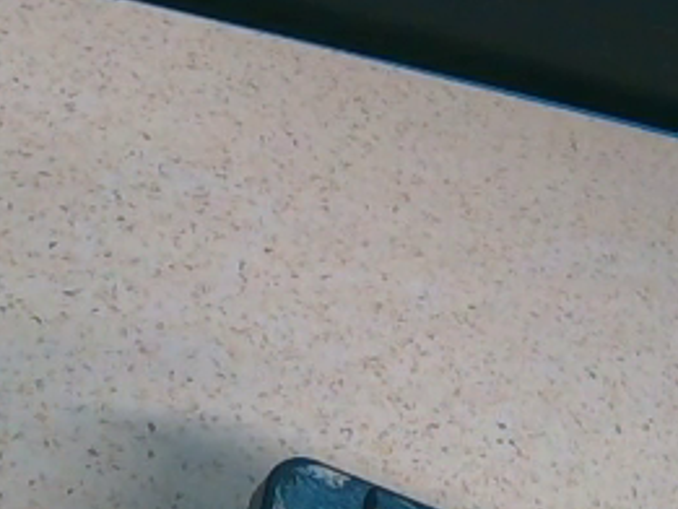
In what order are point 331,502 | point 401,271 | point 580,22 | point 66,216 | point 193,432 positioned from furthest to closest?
point 580,22
point 401,271
point 66,216
point 193,432
point 331,502

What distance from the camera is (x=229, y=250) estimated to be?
0.461 meters

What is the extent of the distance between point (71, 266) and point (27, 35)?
14.5cm

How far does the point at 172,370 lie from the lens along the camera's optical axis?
1.317 feet

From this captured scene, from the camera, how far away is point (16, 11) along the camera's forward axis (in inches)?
19.83

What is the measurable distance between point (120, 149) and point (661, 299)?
320 mm

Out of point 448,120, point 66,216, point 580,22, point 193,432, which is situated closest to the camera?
point 193,432

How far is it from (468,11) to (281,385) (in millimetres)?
318

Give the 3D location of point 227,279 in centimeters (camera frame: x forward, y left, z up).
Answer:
(44.8, 5.0, -1.1)

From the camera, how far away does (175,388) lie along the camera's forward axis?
39.6 cm

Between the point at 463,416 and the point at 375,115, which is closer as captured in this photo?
the point at 463,416

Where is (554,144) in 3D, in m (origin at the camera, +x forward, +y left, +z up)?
(0.654, -0.134, 0.068)

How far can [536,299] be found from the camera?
1.767 ft

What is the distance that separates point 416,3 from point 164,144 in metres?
0.216

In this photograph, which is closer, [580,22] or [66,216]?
[66,216]

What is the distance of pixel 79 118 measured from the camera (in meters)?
0.473

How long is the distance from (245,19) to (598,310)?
0.866 ft

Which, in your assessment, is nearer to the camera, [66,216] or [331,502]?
[331,502]

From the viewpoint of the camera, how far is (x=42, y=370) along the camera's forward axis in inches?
14.71

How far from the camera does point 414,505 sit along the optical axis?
0.313 meters

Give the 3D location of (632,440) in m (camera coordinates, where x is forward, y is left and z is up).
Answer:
(0.501, -0.143, -0.092)

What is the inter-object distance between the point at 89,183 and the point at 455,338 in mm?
187

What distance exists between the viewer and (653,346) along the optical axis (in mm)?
559
